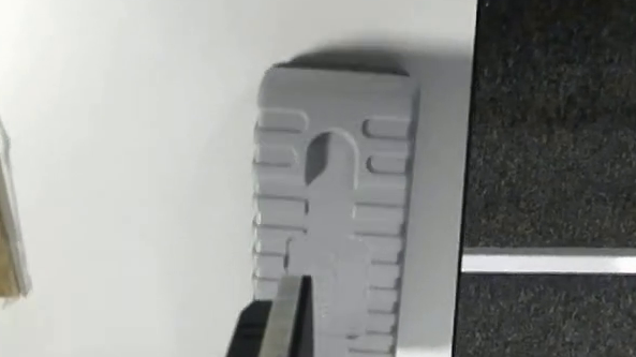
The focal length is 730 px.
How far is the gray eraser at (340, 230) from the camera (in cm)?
24.8
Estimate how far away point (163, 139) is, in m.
0.295
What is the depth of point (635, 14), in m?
0.998
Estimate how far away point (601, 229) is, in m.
1.141
